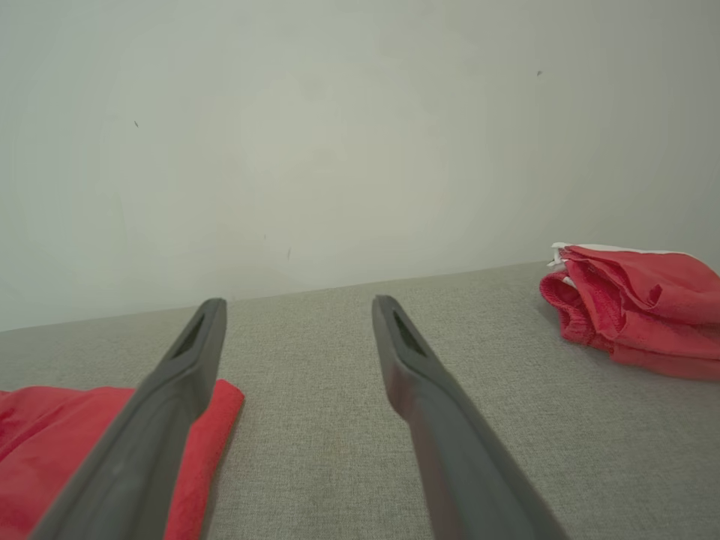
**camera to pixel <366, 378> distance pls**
285 millimeters.

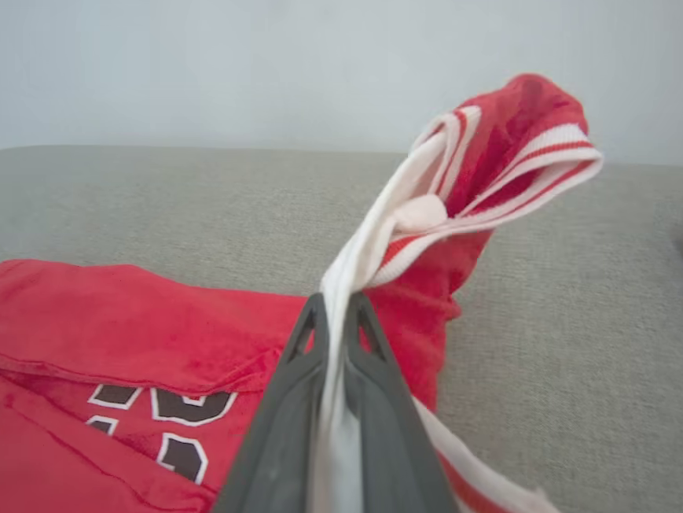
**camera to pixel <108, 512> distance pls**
161 millimeters.

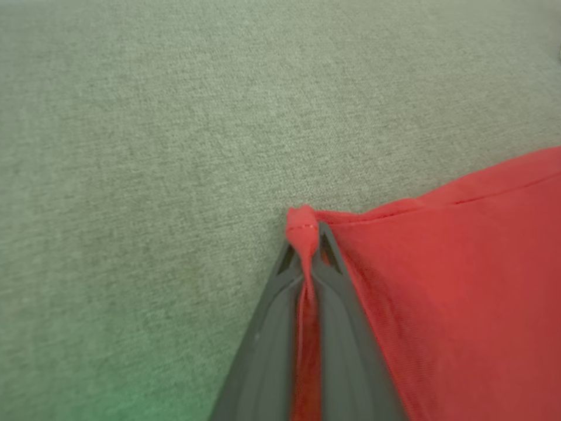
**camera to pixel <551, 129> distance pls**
150 millimeters.

